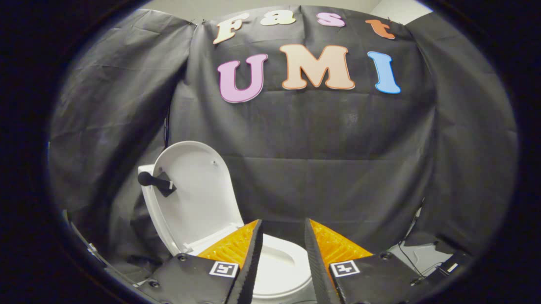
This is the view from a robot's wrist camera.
Operator: how far away is the spot at (249, 61) from the spot at (293, 105)
[inches]
Robot: about 14.7 inches
Operator: does the spot at (293, 105) sit further than 50 inches away from the lens
Robot: no
Operator: how far away is the spot at (194, 162) from the camera in this shot
[inches]
Robot: about 20.6 inches
Operator: The spot at (403, 230) — depth? [inches]
Robot: about 22.2 inches
Operator: Could you figure out which of the spot at (249, 61) and the spot at (417, 166) is farther away?
Robot: the spot at (249, 61)
Operator: is the spot at (284, 62) further away than 50 inches from cam
Robot: no
Operator: depth of the spot at (402, 127)
[inches]
Robot: about 21.7 inches
